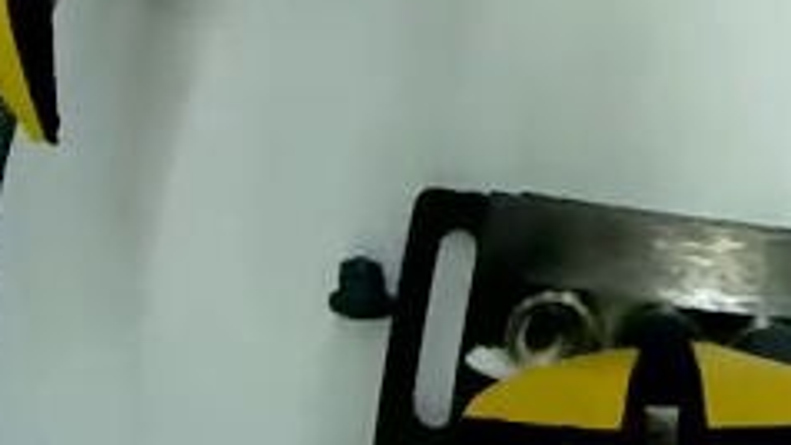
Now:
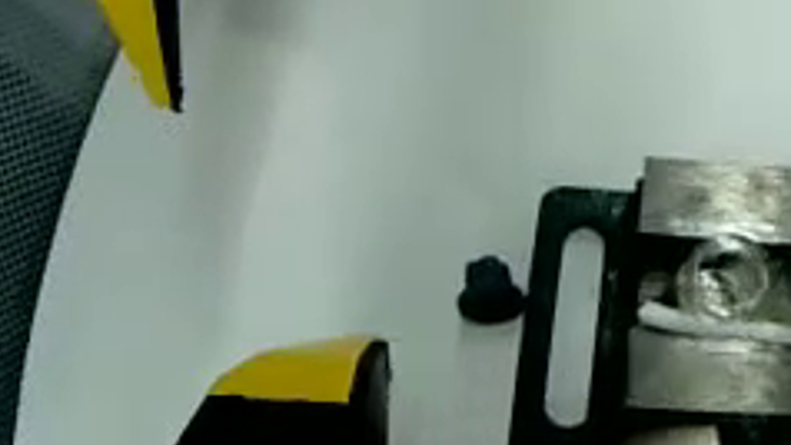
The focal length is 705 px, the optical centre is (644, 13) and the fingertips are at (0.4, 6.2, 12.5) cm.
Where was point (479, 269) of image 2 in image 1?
[351, 269]
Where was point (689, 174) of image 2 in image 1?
[538, 213]
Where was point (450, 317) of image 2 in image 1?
[324, 313]
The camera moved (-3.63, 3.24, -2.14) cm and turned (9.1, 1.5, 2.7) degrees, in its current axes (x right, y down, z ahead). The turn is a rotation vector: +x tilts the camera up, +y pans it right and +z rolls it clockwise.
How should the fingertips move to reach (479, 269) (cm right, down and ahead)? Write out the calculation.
Match in image 1: (351, 269)
Lens distortion: too large to triangulate
Depth ≈ 18.2 cm
Right of the camera ≈ -4.6 cm
Down from the camera ≈ 7.1 cm
Offset = (right, down, depth) - fingertips = (-4.6, 7.1, 18.2) - (0.4, 6.2, 12.5) = (-5.0, 0.9, 5.7) cm
Would the fingertips close on that exact spot? no
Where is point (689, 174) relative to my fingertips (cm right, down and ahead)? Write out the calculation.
Match in image 1: (538, 213)
Lens distortion: small
Without the rotation = (538, 213) rotated by (-9.1, -1.5, -2.7) degrees = (525, 348)
Disparity in y = 348 - 174 = 174 px
Pixels from centre = 348 - 13 = 335 px
Depth = (focal length × move down - pixels from centre × move ahead) / disparity = (705 × 3.24 - 335 × (-2.14)) / 174 = (2284.2 - (-716.9)) / 174 = 3001.1 / 174 = 17.2 cm
Right of the camera = (x - centre x) × depth / focal length = (689 - 644) × 17.2 / 705 = 1.1 cm
Down from the camera = (y - centre y) × depth / focal length = (174 - 13) × 17.2 / 705 = 3.9 cm
Offset = (right, down, depth) - fingertips = (1.1, 3.9, 17.2) - (0.4, 6.2, 12.5) = (0.7, -2.3, 4.7) cm
Would the fingertips close on that exact spot? no
